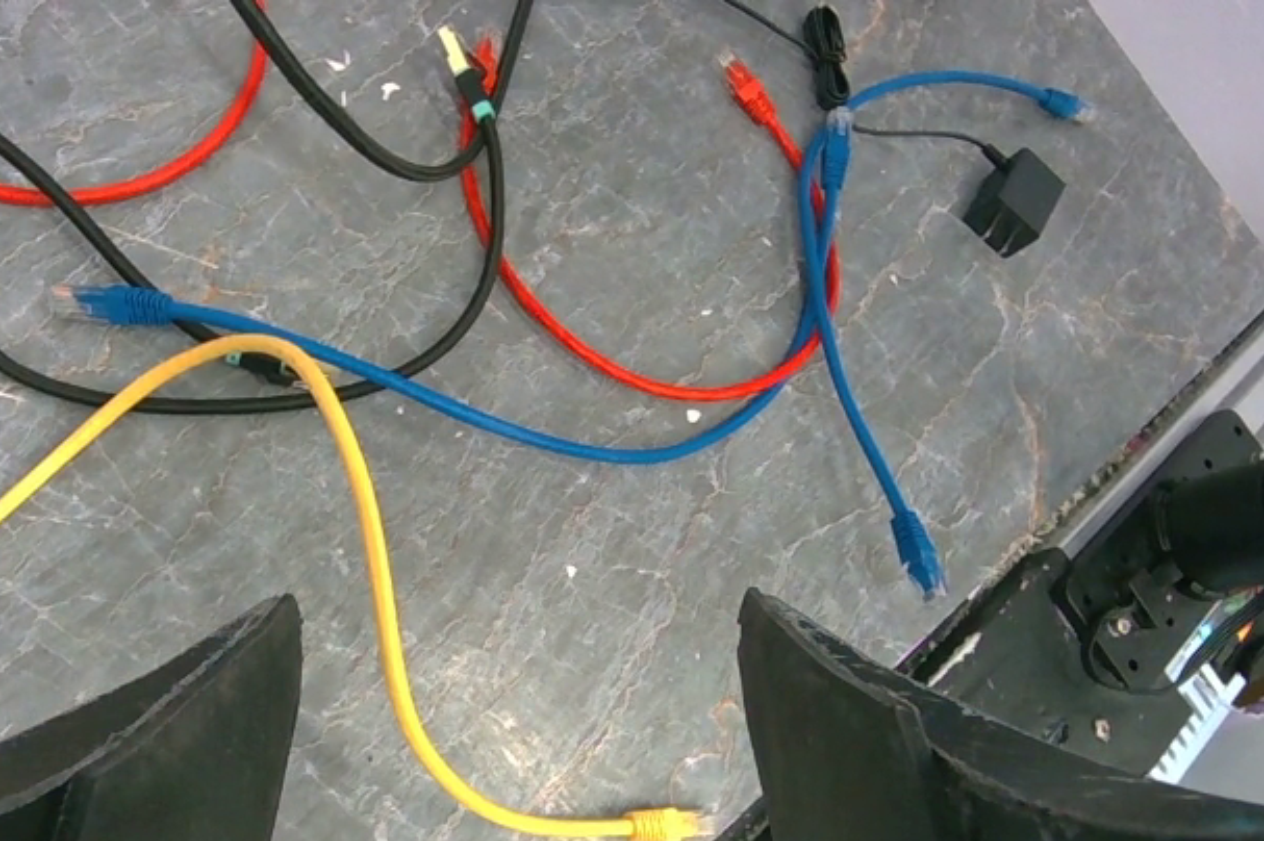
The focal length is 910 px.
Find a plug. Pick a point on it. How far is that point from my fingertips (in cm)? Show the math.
Where the fingertips would meet: at (520, 614), depth ≈ 14.9 cm
Plug: at (1013, 207), depth ≈ 49.1 cm
Ahead = object depth - fingertip depth = 49.1 - 14.9 = 34.2 cm
Right of the fingertips ≈ 26.5 cm
Down from the fingertips ≈ -18.1 cm
Total distance = √(ahead² + right² + down²) = √(34.2² + 26.5² + (-18.1)²) = 46.9 cm
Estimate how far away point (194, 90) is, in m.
0.38
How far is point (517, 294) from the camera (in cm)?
39.8
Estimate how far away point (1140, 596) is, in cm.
46.0
